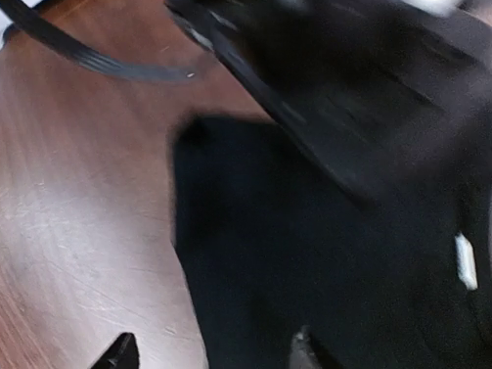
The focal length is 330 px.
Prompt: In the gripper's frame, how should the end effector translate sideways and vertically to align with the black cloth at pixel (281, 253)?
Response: Right: 0.046m and down: 0.047m

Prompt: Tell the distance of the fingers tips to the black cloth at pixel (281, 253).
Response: Approximately 0.129m

